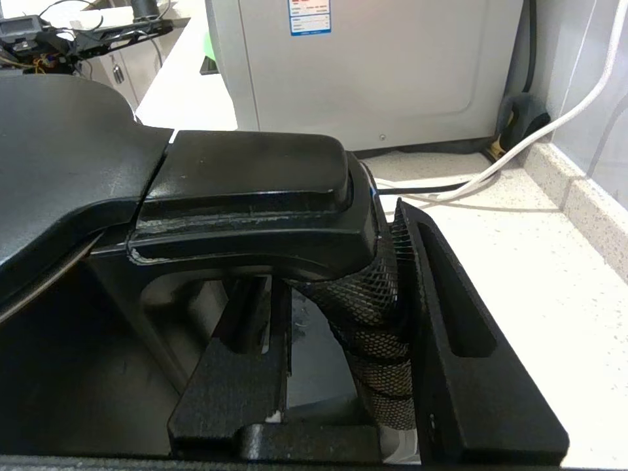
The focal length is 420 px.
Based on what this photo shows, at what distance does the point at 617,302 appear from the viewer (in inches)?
14.58

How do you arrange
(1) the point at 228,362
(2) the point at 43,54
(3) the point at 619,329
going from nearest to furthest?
(1) the point at 228,362 → (3) the point at 619,329 → (2) the point at 43,54

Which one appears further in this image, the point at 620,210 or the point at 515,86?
the point at 515,86

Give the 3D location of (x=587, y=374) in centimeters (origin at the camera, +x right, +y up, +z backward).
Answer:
(21.1, -10.8, -32.1)

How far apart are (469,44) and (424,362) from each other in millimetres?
500

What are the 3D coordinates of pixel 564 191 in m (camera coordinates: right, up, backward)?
(0.278, 0.049, -0.466)

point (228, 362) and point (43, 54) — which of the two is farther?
point (43, 54)

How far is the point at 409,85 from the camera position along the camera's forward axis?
1.693 ft

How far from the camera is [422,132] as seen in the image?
56.2 centimetres

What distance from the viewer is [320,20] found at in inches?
18.12

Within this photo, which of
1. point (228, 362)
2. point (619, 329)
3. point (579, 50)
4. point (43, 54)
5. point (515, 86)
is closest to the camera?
point (228, 362)

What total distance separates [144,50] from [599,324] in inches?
63.09

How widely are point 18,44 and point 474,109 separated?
1.331m

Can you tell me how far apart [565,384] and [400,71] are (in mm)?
372

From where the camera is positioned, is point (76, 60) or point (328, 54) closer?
point (328, 54)

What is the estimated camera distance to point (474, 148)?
579 mm

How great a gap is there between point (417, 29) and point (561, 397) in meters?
0.396

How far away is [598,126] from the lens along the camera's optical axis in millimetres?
425

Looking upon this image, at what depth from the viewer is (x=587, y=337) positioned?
347 mm

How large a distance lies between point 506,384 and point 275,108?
1.610 ft

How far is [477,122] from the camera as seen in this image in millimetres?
559

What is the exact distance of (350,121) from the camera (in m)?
0.540

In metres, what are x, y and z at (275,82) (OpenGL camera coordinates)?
(-0.046, 0.181, -0.500)
